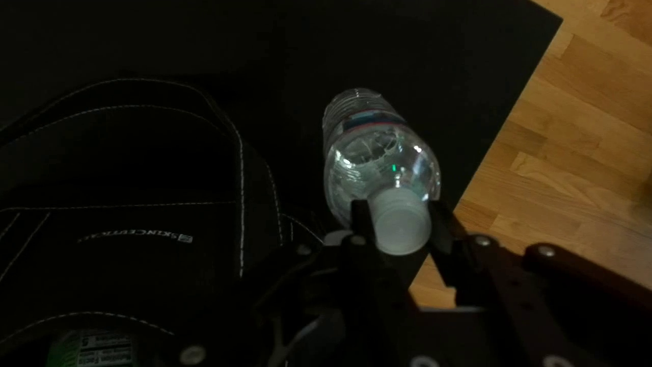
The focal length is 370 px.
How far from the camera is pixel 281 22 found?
1.186ft

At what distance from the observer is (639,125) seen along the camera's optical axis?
0.949m

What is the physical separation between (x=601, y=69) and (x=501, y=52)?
0.685 meters

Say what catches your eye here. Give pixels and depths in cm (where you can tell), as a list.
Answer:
- clear bottle [382, 158]
- wooden floor [575, 153]: 95.5 cm

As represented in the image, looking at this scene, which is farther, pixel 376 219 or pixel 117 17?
pixel 117 17

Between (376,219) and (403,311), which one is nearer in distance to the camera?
(403,311)

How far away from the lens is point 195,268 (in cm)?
26.2

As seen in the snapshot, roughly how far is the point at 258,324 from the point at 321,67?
0.327 m

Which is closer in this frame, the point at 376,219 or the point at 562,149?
the point at 376,219

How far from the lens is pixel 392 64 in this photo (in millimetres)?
385

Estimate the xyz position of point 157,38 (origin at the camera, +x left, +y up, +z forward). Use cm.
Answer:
(16.2, 13.8, 35.4)

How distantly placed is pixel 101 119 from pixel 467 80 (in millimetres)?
372

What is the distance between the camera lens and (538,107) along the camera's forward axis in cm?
89.5

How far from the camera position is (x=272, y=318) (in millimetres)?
97

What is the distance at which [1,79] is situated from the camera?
0.346 meters

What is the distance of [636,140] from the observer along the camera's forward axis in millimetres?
965

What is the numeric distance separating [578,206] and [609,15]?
47.8cm

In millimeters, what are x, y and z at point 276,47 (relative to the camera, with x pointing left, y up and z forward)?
(52, 135, 369)
